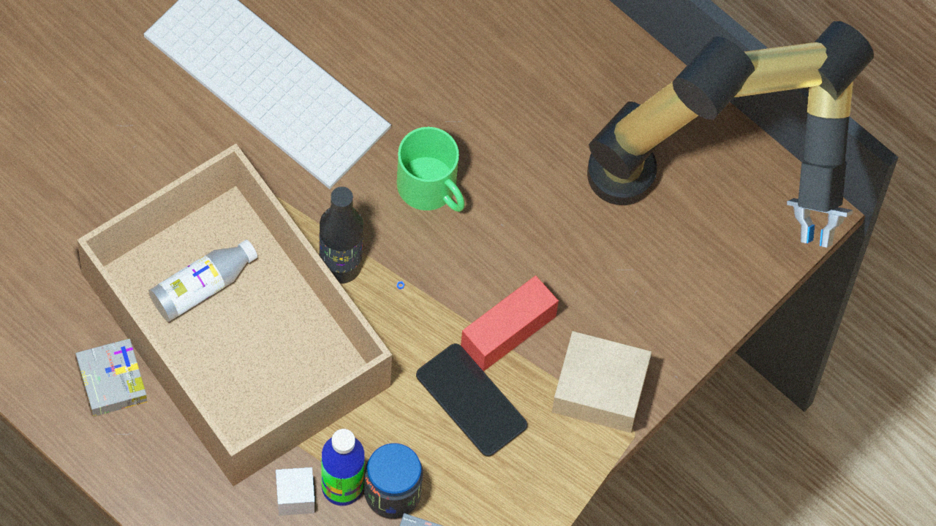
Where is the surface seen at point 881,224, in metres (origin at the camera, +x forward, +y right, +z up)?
(6.035, 0.680, 0.063)

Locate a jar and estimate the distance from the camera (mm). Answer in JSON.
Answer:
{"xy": [393, 481], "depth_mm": 4910}

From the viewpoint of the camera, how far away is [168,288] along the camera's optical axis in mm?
5055

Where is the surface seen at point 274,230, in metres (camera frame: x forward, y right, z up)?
(5.121, -0.270, 0.045)

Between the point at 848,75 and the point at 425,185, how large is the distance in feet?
2.095

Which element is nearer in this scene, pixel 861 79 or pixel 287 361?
pixel 287 361

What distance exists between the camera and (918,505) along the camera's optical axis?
5.844 meters

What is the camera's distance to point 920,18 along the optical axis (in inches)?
243.63

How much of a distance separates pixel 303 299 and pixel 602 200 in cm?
44.8

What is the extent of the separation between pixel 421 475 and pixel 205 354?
36.8 centimetres

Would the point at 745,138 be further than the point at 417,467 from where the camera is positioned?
Yes

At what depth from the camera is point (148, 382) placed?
5059 mm

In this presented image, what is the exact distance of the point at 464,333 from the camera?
5.041 m

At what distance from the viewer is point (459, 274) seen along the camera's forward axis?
5.140 metres

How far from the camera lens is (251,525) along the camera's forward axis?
4983mm

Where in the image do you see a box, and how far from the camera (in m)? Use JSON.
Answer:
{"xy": [601, 381], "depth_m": 5.021}

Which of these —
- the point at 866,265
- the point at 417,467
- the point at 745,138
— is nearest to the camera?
the point at 417,467

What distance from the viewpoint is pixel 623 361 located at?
5033 mm

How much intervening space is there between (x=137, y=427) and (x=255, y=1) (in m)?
0.674
